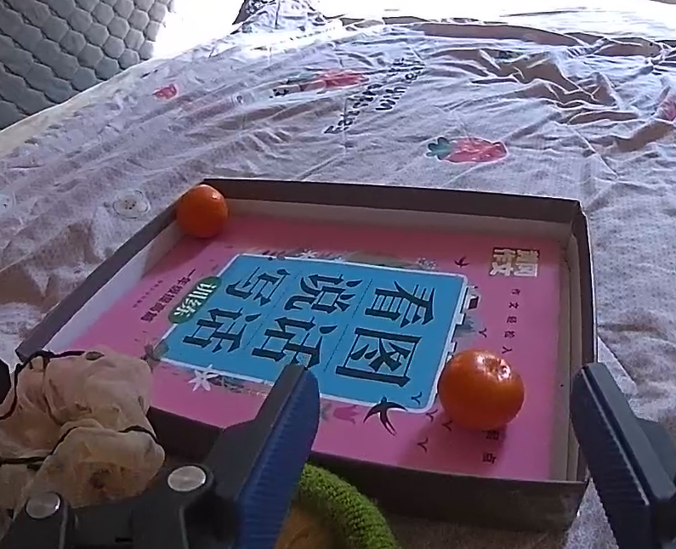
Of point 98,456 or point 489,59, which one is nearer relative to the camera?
point 98,456

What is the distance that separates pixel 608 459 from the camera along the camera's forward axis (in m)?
0.084

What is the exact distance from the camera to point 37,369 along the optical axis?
0.658 ft

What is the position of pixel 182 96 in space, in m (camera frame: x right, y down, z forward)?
(-0.228, -0.242, 0.686)

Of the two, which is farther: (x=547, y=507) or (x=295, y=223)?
(x=295, y=223)

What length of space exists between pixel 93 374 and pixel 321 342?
0.138 m

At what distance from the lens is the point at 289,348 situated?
0.947ft

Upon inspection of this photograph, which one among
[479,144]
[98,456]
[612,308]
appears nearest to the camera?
[98,456]

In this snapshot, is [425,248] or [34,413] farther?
[425,248]

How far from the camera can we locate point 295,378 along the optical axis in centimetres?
11.7

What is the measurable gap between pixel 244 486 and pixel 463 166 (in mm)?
418

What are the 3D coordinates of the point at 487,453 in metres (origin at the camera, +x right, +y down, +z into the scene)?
(0.062, 0.079, 0.212)

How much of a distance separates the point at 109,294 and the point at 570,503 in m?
0.309

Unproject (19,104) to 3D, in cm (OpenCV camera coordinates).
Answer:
(-57.1, -27.4, 75.4)

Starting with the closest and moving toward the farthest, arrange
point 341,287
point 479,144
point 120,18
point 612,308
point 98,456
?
point 98,456, point 612,308, point 341,287, point 479,144, point 120,18

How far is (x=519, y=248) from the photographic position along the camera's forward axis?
0.337 m

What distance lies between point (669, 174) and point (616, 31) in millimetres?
607

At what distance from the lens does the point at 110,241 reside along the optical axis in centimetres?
42.0

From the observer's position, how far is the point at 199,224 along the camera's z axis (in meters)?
0.395

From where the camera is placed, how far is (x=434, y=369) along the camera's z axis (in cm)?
26.3

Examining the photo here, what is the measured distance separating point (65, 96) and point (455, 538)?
0.965m

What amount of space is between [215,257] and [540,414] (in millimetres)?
256

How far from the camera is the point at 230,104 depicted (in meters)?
0.617
